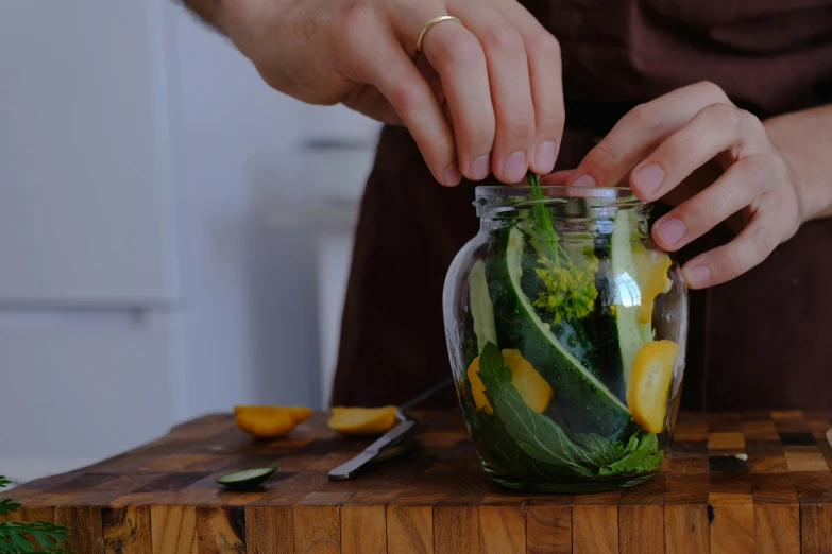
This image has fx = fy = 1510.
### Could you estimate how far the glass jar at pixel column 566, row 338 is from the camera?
about 68.1 cm

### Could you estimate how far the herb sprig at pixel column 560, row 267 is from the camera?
about 69.1 cm

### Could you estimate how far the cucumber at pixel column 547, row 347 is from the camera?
about 67.7 cm

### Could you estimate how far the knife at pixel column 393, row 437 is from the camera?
about 79.3 cm

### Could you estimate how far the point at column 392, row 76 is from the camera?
about 75.0 cm

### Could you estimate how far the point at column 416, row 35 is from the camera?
about 75.2 cm

